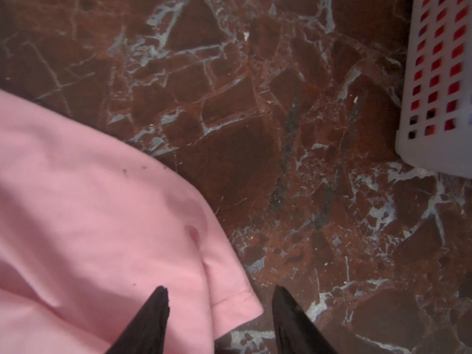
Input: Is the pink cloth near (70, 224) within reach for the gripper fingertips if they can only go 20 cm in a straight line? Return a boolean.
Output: true
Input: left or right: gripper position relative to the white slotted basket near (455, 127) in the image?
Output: left
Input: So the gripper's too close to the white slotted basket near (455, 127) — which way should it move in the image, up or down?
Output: down
